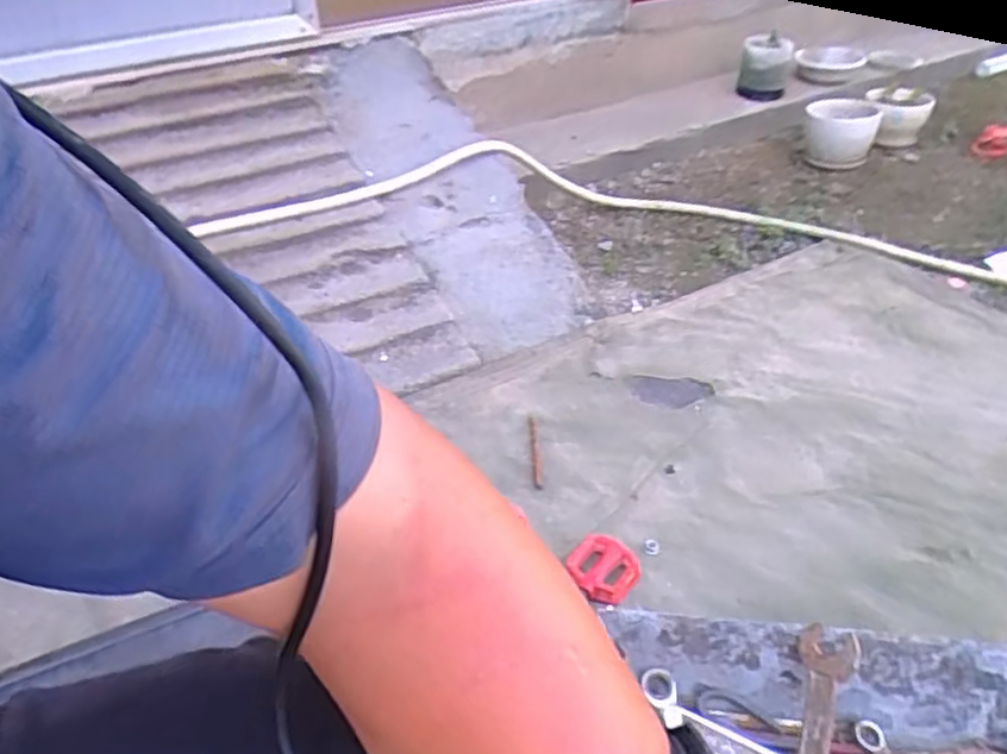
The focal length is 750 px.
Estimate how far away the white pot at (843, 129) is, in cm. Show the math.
Edge pixels: (804, 124), (880, 124)
True size ≈ 15.4 cm
Size in the image = 880 - 804 = 76 px
Distance = focal length · true size / size in the image = 750 · 15.4 / 76 = 152.0 cm
